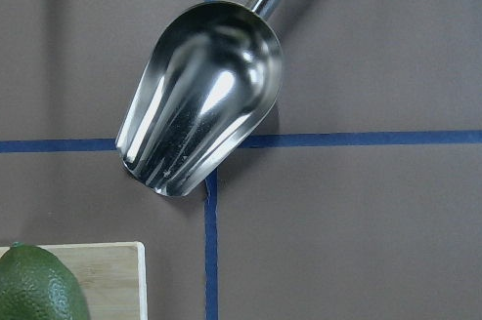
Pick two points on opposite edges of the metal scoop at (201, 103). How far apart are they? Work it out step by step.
True span ≈ 15.0 cm
Opposite edges: (160, 194), (245, 7)
Span in the image = sqrt((245 - 160)^2 + (194 - 7)^2) = 205 px
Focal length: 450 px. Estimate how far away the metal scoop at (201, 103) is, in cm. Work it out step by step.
Distance = focal length * true span / span in the image = 450 * 15.0 / 205 = 32.9 cm
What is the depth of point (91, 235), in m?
0.371
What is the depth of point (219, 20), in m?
0.326
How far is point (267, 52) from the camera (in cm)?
32.3
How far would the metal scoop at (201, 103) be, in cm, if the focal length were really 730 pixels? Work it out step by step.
Distance = focal length * true span / span in the image = 730 * 15.0 / 205 = 53.4 cm
